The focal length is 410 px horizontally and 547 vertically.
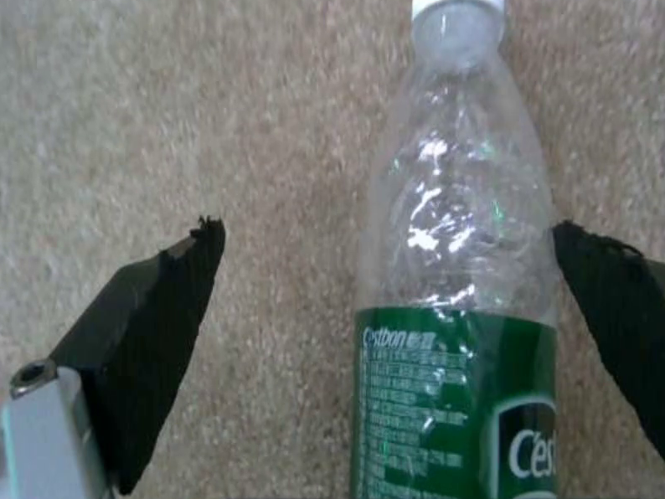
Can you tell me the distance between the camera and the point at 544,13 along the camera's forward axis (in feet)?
0.510

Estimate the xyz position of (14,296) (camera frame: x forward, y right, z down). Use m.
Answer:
(0.221, -0.164, 0.018)

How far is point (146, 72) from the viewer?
0.210 metres

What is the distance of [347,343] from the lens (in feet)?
0.553

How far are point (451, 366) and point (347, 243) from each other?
0.254 feet

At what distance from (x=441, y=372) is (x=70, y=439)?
78 mm

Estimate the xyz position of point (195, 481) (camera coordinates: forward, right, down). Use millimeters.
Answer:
(183, -60, 76)

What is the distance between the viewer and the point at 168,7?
21.0cm

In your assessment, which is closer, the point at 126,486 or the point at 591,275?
the point at 126,486

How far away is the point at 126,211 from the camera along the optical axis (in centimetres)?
20.6

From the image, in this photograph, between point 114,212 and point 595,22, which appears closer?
point 595,22

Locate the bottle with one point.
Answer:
(459,269)

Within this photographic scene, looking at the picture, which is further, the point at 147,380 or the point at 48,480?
the point at 147,380

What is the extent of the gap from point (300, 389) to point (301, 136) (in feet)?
0.270

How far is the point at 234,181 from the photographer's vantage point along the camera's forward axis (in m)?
0.190

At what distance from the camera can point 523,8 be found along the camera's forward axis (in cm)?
15.8

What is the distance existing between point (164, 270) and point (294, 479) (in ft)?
0.341

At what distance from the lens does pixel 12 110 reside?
0.234m
